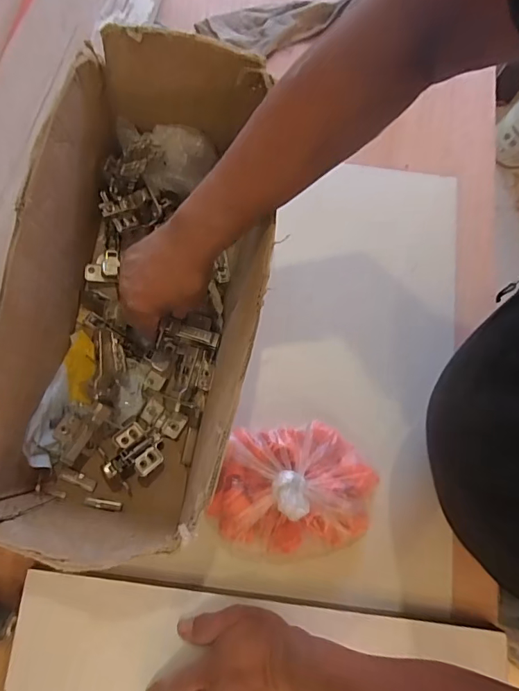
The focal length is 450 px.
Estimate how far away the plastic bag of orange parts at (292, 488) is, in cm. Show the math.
Edge pixels: (215, 488), (376, 487)
Physical span ≈ 16.8 cm
Span in the image = √((376 − 215)² + (488 − 487)²) = 161 px
Distance from the camera = focal length × physical span / span in the image = 450 × 16.8 / 161 = 47.0 cm
